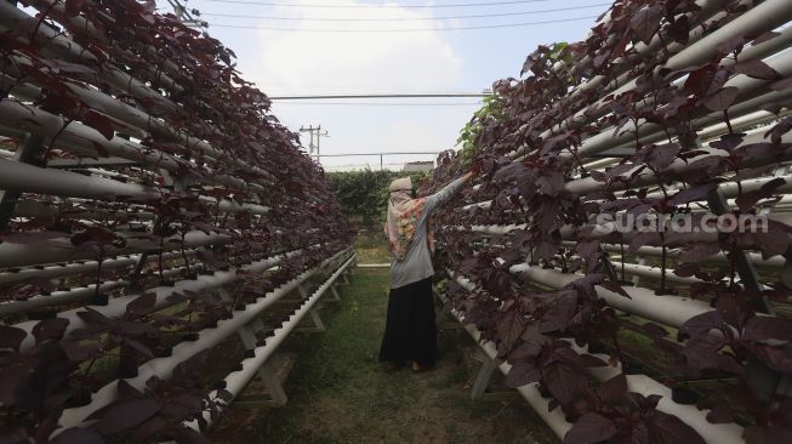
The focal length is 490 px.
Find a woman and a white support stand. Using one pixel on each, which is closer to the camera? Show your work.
Woman: pixel (411, 275), depth ≈ 385.7 cm
White support stand: pixel (261, 373), depth ≈ 282.9 cm
Comparison: 282.9 < 385.7
Closer to the camera: white support stand
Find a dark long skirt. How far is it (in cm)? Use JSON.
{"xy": [410, 325], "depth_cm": 383.6}
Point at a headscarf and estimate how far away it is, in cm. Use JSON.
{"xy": [402, 216], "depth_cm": 390.3}
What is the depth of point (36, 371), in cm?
123.7
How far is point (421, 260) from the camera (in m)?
3.88
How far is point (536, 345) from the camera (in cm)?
169.9
